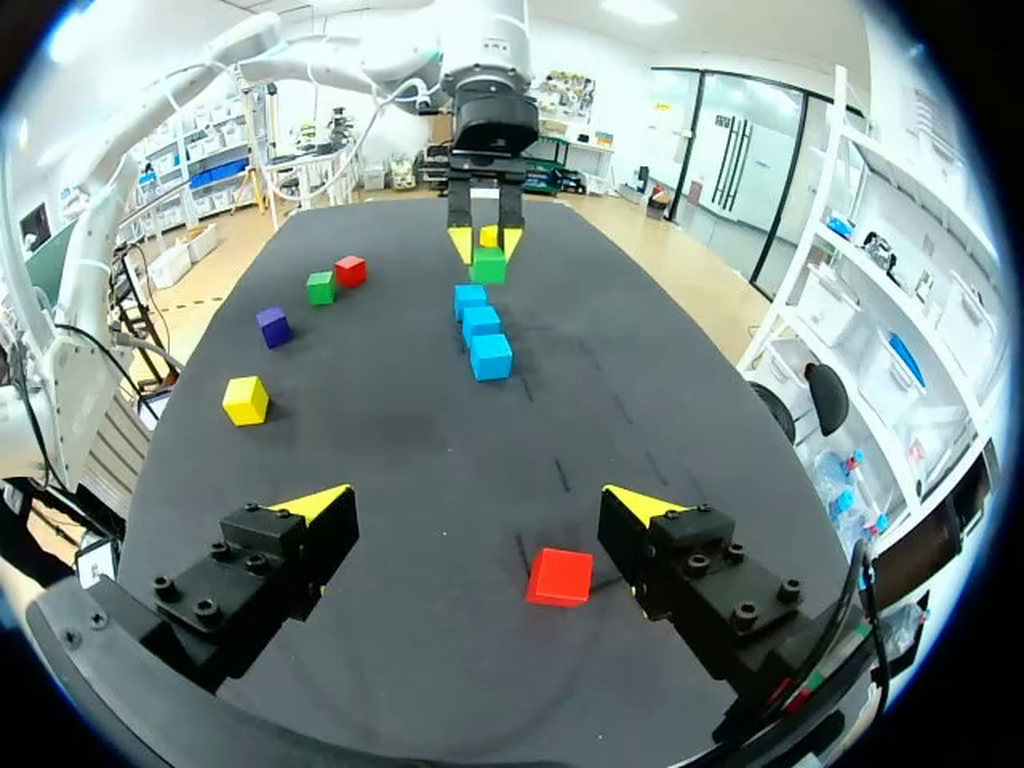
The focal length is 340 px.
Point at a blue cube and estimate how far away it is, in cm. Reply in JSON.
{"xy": [488, 352], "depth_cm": 29.1}
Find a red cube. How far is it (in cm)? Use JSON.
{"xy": [560, 575], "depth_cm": 16.0}
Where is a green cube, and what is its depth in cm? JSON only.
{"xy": [488, 260], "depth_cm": 30.4}
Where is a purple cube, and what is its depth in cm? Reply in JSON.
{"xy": [276, 328], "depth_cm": 30.3}
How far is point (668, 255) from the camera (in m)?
2.716
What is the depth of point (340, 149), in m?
1.739
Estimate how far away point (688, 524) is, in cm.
6.6
